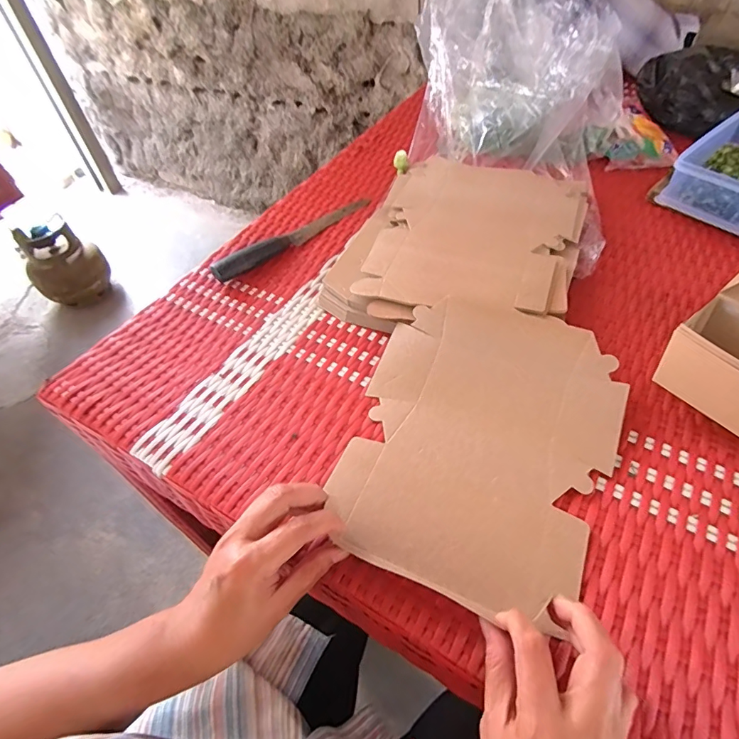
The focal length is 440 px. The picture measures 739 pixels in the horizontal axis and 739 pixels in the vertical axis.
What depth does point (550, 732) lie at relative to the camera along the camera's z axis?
0.213m

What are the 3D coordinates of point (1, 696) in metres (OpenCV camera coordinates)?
(-0.249, 0.222, 0.296)

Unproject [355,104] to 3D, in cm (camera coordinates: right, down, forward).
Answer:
(-4.5, -85.8, 141.4)

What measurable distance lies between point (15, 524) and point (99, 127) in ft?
5.904

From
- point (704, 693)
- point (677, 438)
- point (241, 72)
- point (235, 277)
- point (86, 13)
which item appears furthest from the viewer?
point (86, 13)

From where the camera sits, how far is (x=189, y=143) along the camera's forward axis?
1.835 meters

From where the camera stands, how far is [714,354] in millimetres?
332

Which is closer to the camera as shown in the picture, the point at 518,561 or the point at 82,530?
the point at 518,561

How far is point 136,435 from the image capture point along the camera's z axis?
39.8cm

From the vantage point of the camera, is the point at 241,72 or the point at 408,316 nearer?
the point at 408,316

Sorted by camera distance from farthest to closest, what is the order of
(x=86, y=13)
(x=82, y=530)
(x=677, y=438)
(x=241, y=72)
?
(x=86, y=13), (x=241, y=72), (x=82, y=530), (x=677, y=438)

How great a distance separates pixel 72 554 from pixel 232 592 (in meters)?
1.071

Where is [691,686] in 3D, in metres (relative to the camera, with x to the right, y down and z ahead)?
(0.197, 0.194, 0.267)

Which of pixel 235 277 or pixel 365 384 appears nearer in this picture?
pixel 365 384

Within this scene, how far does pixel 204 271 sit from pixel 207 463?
26.9 cm

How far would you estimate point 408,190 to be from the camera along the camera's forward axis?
588 mm

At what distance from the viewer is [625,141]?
674 mm

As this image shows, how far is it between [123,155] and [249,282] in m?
2.122

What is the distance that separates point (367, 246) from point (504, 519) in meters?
0.339

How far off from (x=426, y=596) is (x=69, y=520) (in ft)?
3.871

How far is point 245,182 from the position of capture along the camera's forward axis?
1.846m

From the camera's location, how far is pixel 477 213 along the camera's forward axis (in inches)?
21.61

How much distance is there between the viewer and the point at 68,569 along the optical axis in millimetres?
1060
